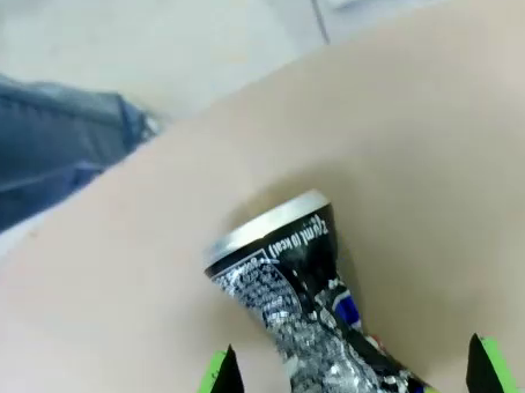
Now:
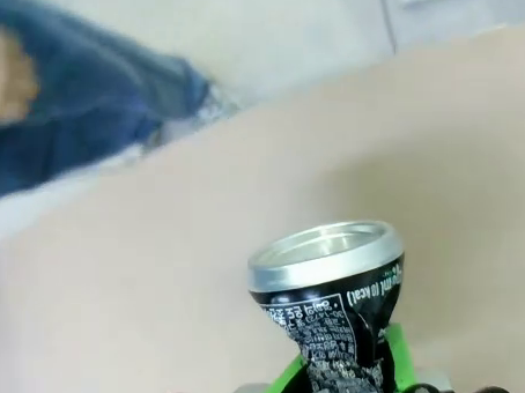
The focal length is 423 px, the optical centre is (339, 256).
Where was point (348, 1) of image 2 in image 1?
[278, 12]
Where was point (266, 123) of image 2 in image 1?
[169, 163]
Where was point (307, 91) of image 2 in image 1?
[213, 114]
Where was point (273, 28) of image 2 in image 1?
[204, 50]
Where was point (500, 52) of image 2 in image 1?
[455, 28]
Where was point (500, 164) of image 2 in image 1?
[474, 171]
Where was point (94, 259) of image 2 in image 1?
[12, 351]
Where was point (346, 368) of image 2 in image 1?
moved
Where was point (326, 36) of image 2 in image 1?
[260, 51]
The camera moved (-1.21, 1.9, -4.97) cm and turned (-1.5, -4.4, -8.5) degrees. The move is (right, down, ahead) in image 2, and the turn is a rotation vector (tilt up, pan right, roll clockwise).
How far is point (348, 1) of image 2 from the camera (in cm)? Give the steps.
Same point in image 1: (278, 12)
Lens distortion: too large to triangulate
Depth by eye ~ 96.1 cm
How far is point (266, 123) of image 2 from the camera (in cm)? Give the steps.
Same point in image 1: (169, 163)
Lens distortion: too large to triangulate
Depth by eye ~ 21.5 cm
